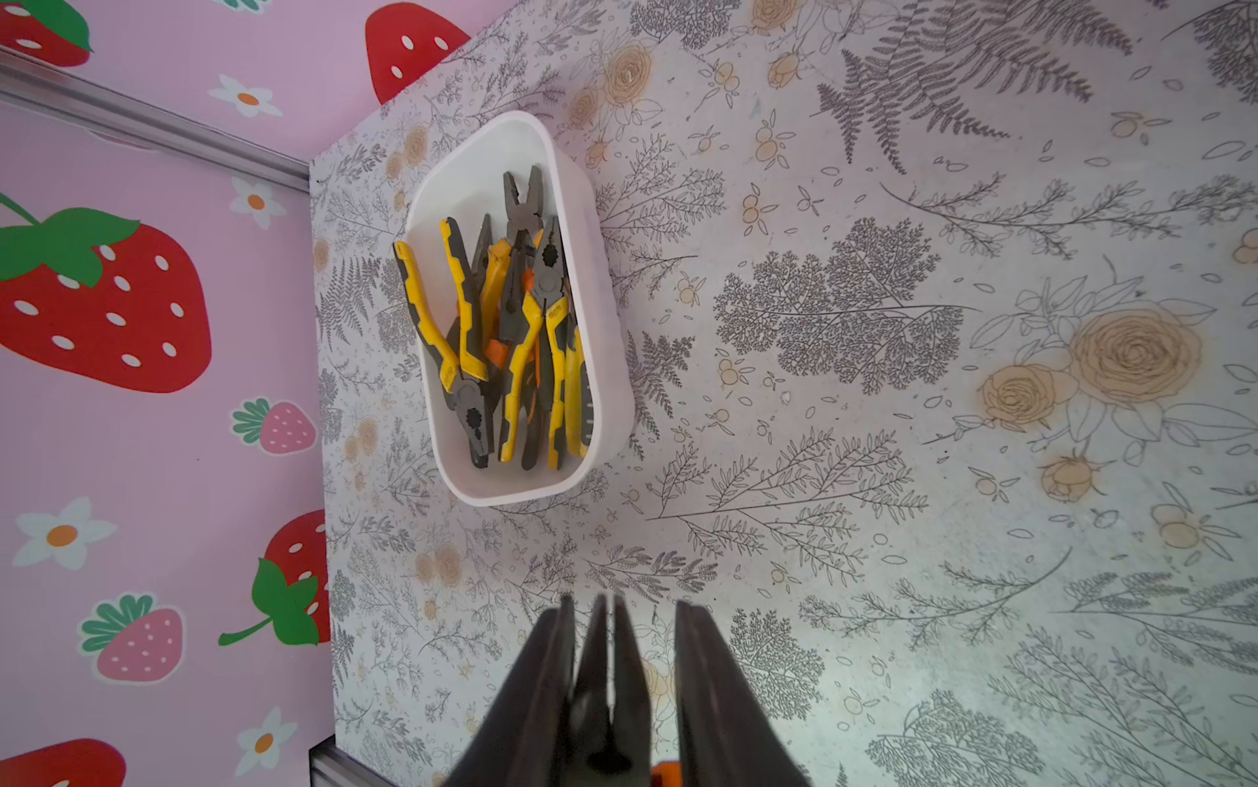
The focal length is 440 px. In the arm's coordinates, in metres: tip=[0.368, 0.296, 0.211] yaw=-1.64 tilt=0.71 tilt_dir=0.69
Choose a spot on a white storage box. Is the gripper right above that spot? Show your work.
White storage box: at (519, 496)
Going straight down, the gripper lands at: (622, 637)
Error right in the image ≈ -0.166 m
Error up in the image ≈ -0.014 m (measured in the arm's xy plane; from this camera angle, the point appears above the landing spot)
Image right, in the arm's axes = (cos(yaw), sin(yaw)) = (cos(-1.64), sin(-1.64)) = (-0.069, -0.998)
Image up, in the arm's axes = (-sin(yaw), cos(yaw)) = (0.998, -0.069)
Move = error right × image right + error up × image up = -0.166 × (-0.069, -0.998) + (-0.014) × (0.998, -0.069) = (-0.003, 0.167) m
Goal = tip + move = (0.368, 0.296) + (-0.003, 0.167) = (0.365, 0.463) m
Distance to move = √((-0.003)² + 0.167²) = 0.167 m
Lined up (within 0.02 m)? 0.167 ≥ 0.02, so no
